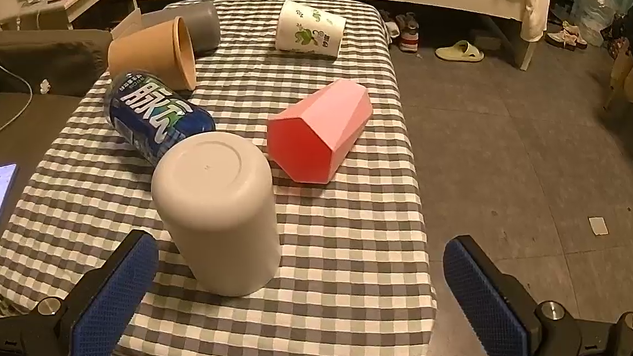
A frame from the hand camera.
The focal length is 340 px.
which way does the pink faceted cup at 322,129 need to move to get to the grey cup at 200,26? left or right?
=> left
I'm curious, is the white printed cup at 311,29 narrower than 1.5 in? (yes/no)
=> No.
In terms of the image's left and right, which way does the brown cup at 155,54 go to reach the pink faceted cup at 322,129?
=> right
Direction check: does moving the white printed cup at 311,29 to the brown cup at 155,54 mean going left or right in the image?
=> left
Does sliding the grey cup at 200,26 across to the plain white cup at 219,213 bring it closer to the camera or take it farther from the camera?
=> closer
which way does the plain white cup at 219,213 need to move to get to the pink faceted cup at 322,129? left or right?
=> right
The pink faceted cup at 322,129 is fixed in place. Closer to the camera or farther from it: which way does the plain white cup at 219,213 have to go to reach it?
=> farther
